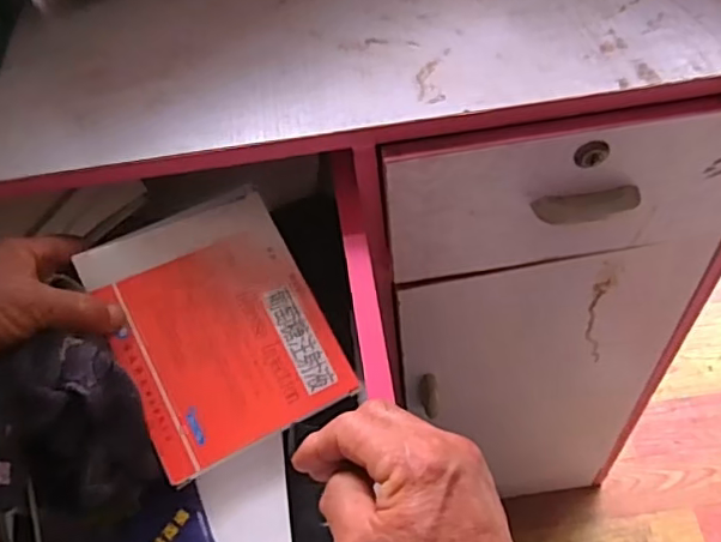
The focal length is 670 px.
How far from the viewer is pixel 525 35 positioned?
18.18 inches

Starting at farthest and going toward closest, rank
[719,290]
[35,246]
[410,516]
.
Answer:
[719,290]
[35,246]
[410,516]

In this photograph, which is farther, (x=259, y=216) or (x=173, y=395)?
(x=259, y=216)

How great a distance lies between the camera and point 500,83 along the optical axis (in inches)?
17.09

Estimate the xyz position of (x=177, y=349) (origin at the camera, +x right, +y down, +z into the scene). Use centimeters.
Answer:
(-11.8, 5.1, 43.3)

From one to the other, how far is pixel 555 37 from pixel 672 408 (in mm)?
855

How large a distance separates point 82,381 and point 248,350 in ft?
0.35

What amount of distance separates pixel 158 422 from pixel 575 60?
35.5 centimetres

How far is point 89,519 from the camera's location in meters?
0.42

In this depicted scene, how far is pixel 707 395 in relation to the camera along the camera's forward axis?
111.4 centimetres

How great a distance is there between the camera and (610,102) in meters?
0.42

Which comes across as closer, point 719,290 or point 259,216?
point 259,216

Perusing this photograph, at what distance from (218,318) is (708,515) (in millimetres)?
893

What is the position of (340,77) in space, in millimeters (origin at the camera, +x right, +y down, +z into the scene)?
(-13, -131, 452)

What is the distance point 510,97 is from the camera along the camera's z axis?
1.396ft

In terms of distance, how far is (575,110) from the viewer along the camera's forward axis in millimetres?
425

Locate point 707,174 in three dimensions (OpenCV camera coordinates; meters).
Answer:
(0.247, -0.069, 0.476)

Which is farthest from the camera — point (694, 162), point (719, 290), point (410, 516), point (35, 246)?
point (719, 290)

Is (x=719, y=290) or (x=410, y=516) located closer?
(x=410, y=516)

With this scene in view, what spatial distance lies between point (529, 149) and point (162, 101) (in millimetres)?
249

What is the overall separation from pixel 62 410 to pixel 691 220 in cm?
46.7

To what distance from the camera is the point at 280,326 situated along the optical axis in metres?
0.45

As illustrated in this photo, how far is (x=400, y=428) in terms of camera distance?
0.32 meters
